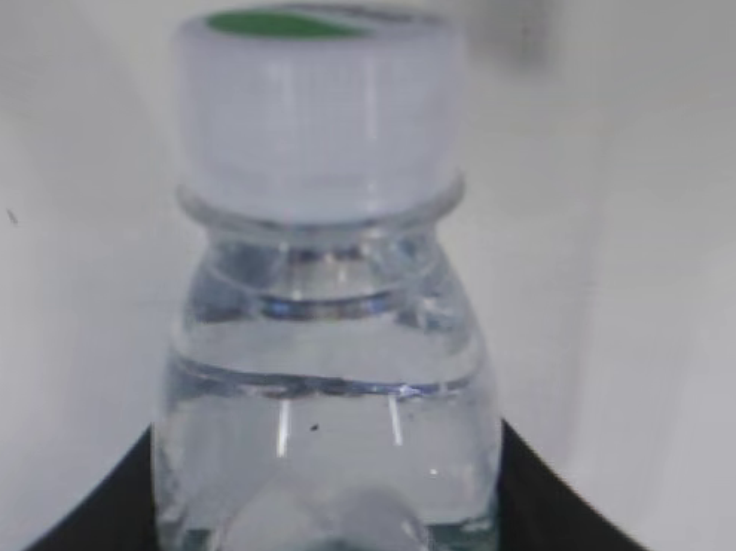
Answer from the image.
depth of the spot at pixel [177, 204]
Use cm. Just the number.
17.8

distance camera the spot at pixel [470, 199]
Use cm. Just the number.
18.2

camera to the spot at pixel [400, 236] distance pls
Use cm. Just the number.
18.9

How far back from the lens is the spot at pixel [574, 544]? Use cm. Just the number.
7.9

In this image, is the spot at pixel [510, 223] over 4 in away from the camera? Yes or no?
yes

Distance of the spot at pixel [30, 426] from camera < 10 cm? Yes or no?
no

